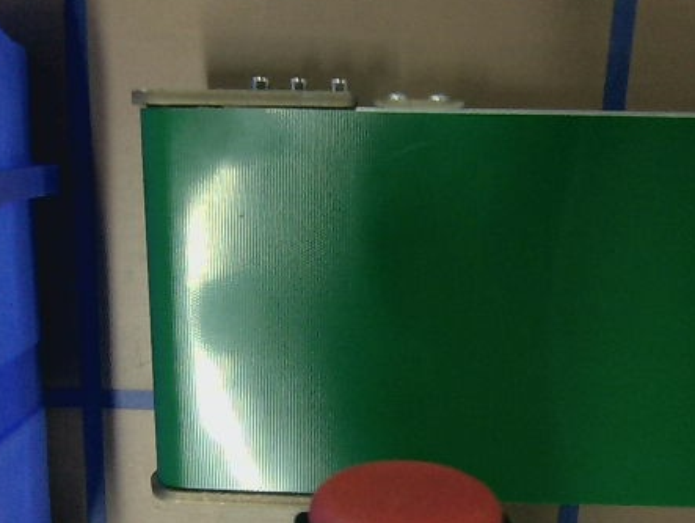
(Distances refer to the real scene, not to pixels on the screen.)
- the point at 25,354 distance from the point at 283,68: 176 mm
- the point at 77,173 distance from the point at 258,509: 188 mm
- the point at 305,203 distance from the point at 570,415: 130 mm
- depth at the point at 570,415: 277 mm
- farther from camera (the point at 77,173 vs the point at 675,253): the point at 77,173
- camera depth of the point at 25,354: 336 mm
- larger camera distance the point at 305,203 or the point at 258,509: the point at 258,509
